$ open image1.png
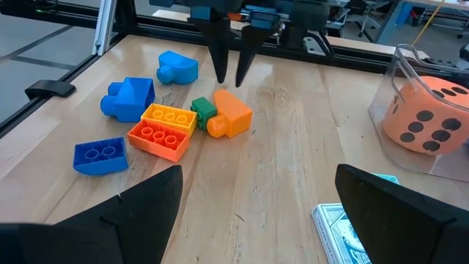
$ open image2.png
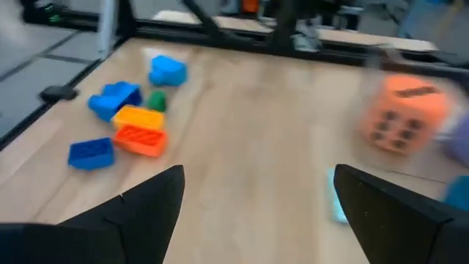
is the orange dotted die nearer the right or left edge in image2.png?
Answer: right
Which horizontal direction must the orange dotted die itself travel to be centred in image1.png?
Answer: left
